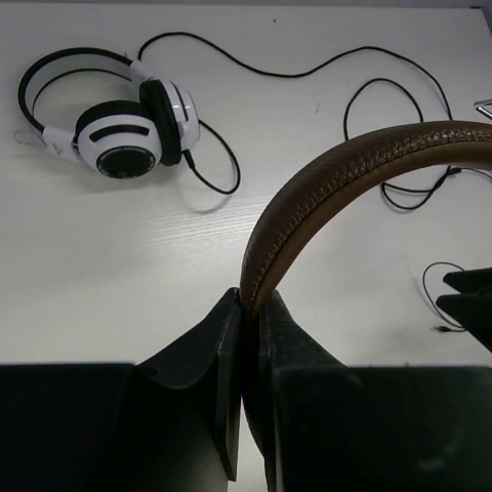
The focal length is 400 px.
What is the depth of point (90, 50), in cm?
49.7
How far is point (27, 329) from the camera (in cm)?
44.3
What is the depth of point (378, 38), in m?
0.705
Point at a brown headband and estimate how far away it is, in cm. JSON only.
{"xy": [373, 158], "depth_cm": 11.2}
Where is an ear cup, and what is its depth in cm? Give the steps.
Position in the image: (155, 99)
Endpoints: (149, 81), (177, 163)
Apparent span = √((177 - 149)² + (163 - 81)²) = 87 px
Real span ≈ 9.6 cm
Depth = focal length · real span / apparent span = 400 · 9.6 / 87 = 44.1 cm
